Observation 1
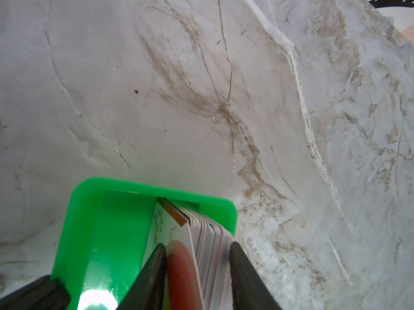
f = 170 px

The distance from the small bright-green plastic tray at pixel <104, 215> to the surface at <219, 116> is 0.116 m.
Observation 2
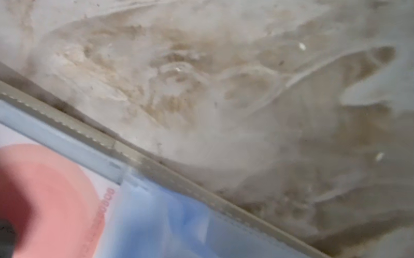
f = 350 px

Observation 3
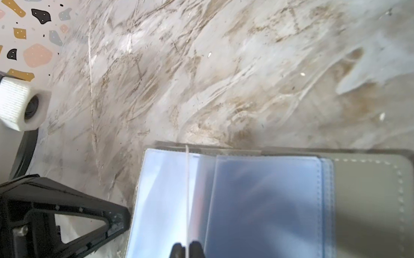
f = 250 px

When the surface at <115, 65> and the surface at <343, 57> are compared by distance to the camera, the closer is the surface at <343, 57>.
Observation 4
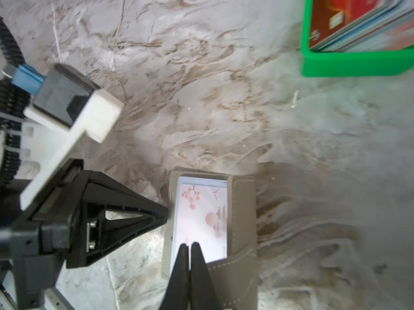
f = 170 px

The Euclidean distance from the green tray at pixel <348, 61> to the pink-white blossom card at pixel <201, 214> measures 0.168 m.
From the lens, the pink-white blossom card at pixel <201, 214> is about 0.169 m away.
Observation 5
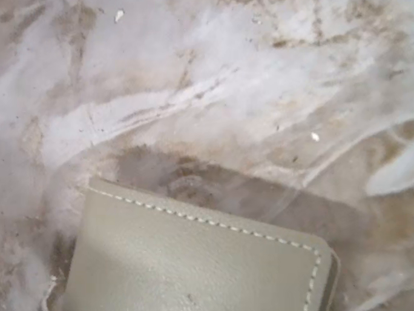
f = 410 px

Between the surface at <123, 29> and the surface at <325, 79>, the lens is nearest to the surface at <325, 79>.
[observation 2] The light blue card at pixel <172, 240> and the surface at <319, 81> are 0.068 m apart.
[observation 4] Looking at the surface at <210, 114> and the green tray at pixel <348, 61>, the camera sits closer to the green tray at pixel <348, 61>.
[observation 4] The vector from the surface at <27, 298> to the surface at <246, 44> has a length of 0.276 m.
